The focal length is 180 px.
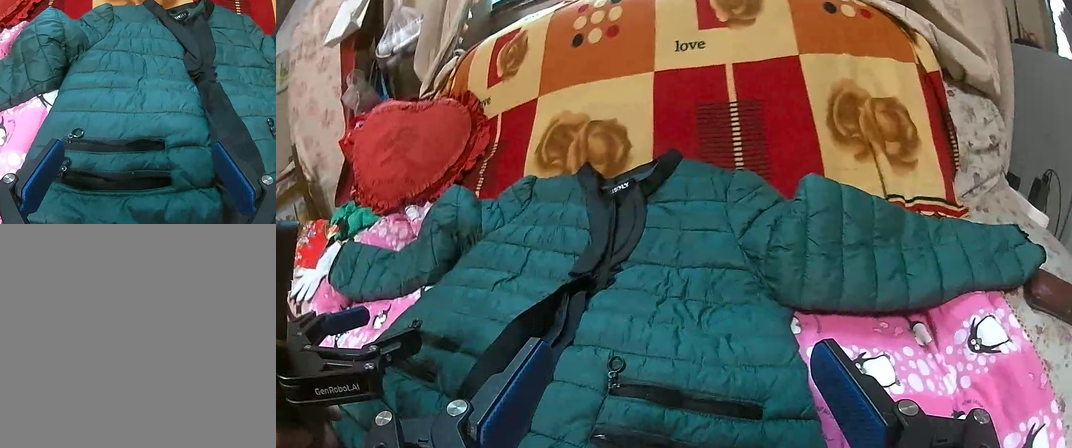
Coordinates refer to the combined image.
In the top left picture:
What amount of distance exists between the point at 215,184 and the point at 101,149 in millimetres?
118

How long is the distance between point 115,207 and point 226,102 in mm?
196

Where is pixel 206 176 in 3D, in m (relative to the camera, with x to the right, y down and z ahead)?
(0.064, 0.062, 0.151)

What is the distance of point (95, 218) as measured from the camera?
0.126 m

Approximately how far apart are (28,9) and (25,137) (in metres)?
0.410

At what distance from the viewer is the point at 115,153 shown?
0.590 feet

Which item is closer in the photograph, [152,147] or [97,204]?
[97,204]

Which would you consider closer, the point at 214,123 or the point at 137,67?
the point at 214,123

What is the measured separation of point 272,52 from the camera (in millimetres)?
304

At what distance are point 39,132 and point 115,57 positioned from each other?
0.578 ft

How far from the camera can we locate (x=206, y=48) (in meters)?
0.319

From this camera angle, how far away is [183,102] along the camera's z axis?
0.225 meters

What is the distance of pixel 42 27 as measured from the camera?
0.261 m

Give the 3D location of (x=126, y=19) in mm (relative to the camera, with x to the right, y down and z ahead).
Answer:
(-26, -205, 358)

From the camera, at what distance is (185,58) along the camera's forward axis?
0.313 m

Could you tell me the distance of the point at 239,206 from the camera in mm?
73

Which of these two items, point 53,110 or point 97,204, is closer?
point 97,204
